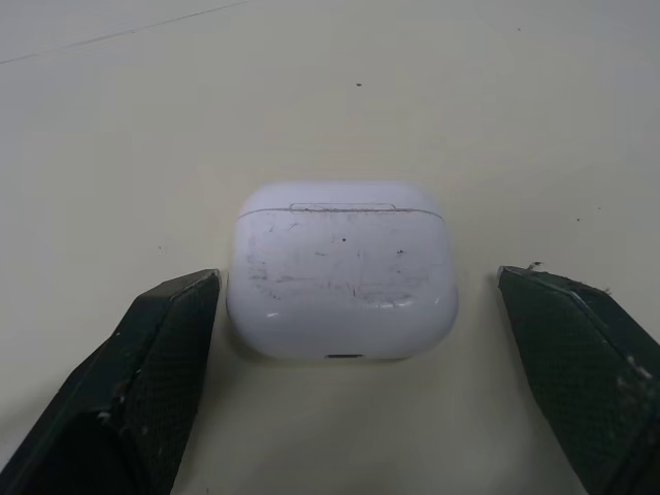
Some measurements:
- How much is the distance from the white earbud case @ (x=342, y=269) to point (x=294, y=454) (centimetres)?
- 4.1 centimetres
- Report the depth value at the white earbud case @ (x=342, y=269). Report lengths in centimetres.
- 8.5 centimetres
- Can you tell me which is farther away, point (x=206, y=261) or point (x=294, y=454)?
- point (x=206, y=261)
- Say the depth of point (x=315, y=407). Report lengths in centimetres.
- 9.2 centimetres
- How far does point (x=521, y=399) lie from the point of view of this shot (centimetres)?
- 9.3 centimetres
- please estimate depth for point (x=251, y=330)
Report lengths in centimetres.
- 8.5 centimetres
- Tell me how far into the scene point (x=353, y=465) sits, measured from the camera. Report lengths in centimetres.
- 8.6 centimetres
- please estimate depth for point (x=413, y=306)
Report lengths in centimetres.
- 8.2 centimetres
